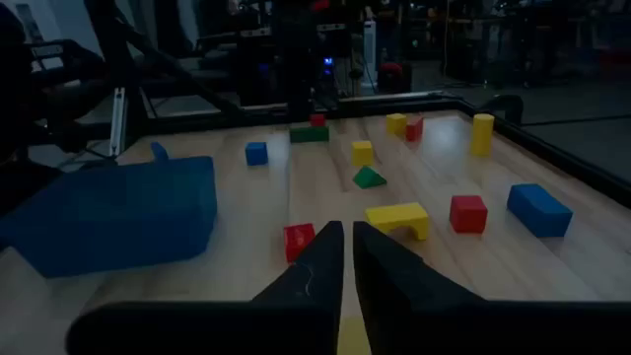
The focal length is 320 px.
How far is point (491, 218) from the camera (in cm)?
36.5
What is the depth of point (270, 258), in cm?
32.7
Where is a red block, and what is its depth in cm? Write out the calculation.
Pixel: (467, 213)
Edges: (450, 213), (487, 213)
Size in pixels = 487 - 450 = 37 px
Actual size: about 3.7 cm
Distance = focal length * actual size / size in pixels = 320 * 3.7 / 37 = 32.0 cm
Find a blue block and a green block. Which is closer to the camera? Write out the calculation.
Blue block: at (539, 211), depth: about 32.7 cm
Green block: at (310, 133), depth: about 60.8 cm
Depths: 32.7 < 60.8
Answer: blue block
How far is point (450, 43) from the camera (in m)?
4.822
